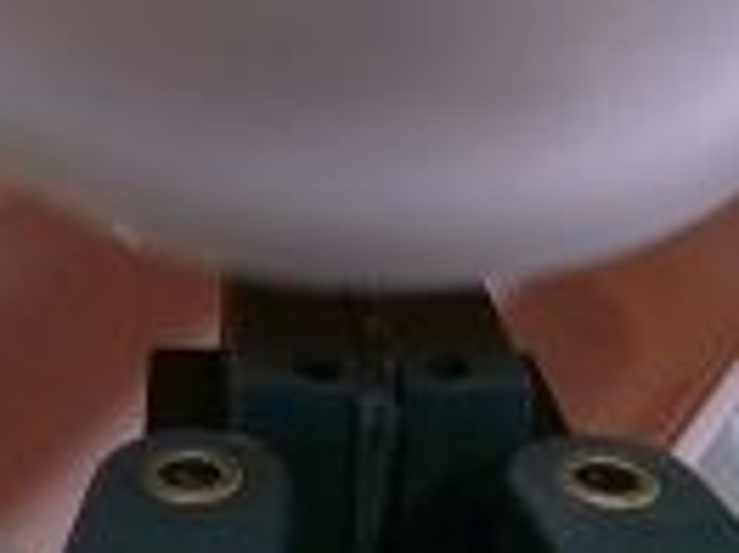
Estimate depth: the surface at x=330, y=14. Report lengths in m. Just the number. 0.076
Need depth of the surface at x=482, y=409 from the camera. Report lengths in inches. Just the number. 3.3
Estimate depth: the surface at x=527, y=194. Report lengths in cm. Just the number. 8.5
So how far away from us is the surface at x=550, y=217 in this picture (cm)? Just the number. 8.6
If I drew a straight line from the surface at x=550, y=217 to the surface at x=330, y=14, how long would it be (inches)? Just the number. 0.9
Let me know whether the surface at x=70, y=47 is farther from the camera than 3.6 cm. Yes.
